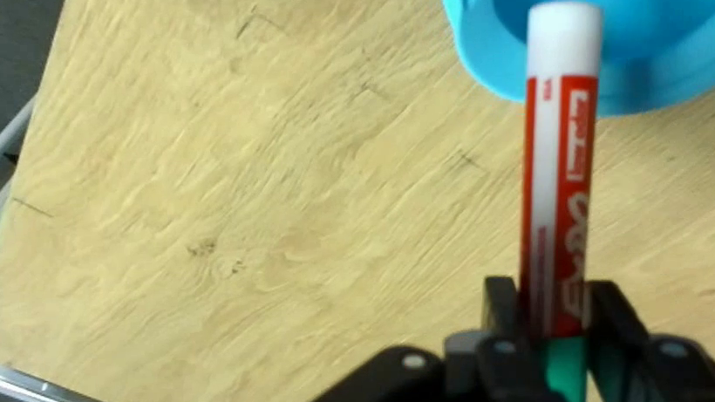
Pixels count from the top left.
Input: What's the overall length of the pen at (x=558, y=181)?
Output: The span of the pen at (x=558, y=181) along its longest direction is 79 millimetres.
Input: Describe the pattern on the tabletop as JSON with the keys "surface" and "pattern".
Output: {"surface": "tabletop", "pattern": "wood grain"}
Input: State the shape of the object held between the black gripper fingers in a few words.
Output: Long, thin cylinder
Input: Width of the pen at (x=558, y=181) please.
Output: The pen at (x=558, y=181) is approximately 16 millimetres in width.
Input: how far apart the pen at (x=558, y=181) and the bowl at (x=697, y=77)
Output: As the crow flies, the pen at (x=558, y=181) to the bowl at (x=697, y=77) is 69 millimetres.
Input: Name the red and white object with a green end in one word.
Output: Marker
